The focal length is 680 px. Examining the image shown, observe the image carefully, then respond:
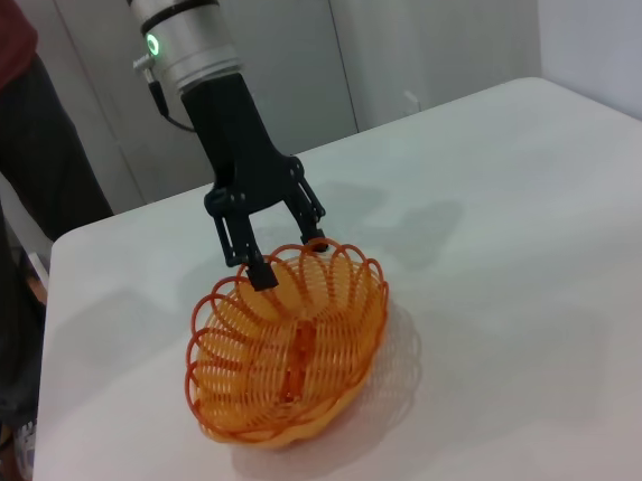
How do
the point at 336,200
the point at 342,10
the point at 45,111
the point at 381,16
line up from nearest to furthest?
the point at 336,200, the point at 45,111, the point at 381,16, the point at 342,10

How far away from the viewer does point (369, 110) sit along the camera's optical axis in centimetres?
199.0

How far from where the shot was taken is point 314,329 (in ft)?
1.632

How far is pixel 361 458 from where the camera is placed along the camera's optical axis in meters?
0.422

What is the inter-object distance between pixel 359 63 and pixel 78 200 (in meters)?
0.896

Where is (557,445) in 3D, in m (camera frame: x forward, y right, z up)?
(0.401, 0.140, -0.122)

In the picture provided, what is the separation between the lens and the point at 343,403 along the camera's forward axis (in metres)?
0.433

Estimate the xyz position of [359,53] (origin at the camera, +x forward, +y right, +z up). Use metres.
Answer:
(1.882, 0.105, 0.518)

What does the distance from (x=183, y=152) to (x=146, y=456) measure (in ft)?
5.631

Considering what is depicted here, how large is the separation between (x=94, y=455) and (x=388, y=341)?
0.724ft

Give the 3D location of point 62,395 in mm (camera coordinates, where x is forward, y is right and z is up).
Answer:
(535, -201, -121)

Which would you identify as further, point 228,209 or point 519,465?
point 228,209

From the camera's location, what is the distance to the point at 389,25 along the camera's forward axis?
161.9 cm

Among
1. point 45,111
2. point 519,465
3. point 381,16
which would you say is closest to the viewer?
point 519,465

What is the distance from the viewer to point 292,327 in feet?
1.647

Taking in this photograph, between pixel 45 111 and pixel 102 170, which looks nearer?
pixel 45 111

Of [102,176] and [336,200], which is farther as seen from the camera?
[102,176]

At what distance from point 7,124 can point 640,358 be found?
1.146 metres

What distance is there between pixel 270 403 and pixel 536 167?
0.390 m

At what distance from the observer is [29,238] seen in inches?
81.46

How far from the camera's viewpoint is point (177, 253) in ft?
2.245

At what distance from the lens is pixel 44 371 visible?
56.6 centimetres

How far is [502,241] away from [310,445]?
0.846 ft
